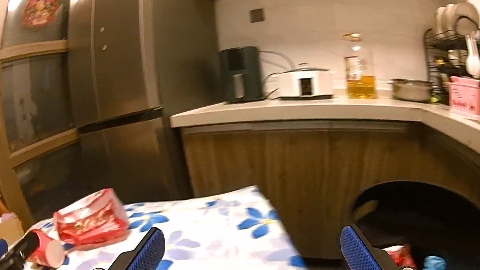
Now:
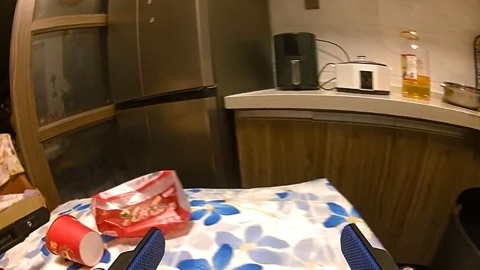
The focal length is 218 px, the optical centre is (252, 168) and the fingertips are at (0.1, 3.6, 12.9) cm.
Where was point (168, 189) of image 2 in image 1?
[108, 203]
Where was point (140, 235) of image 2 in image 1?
[90, 241]
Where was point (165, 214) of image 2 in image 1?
[107, 224]
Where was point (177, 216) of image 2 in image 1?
[115, 225]
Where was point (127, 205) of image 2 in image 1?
[80, 219]
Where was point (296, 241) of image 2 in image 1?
[209, 242]
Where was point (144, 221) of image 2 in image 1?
[92, 230]
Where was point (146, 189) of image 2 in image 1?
[93, 205]
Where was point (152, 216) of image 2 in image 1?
[98, 226]
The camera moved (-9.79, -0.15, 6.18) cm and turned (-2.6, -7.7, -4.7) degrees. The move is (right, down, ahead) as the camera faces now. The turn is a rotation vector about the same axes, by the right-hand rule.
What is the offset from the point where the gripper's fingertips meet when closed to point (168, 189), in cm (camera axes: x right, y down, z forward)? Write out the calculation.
In image 1: (108, 203)
Lens distortion: too large to triangulate
Estimated depth ~ 30.6 cm
Right of the camera ~ -12.5 cm
Down from the camera ~ 3.1 cm
From the fingertips = (right, down, depth) - fingertips = (-12.5, 3.1, 30.6) - (0.1, 3.6, 12.9) = (-12.6, -0.5, 17.7) cm
Would closing now pinch that exact spot? no
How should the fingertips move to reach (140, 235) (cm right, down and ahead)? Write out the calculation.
In image 1: (90, 241)
Lens distortion: too large to triangulate
Estimated depth ~ 27.5 cm
Right of the camera ~ -16.4 cm
Down from the camera ~ 9.7 cm
From the fingertips = (right, down, depth) - fingertips = (-16.4, 9.7, 27.5) - (0.1, 3.6, 12.9) = (-16.5, 6.1, 14.6) cm
Would closing now pinch that exact spot? no
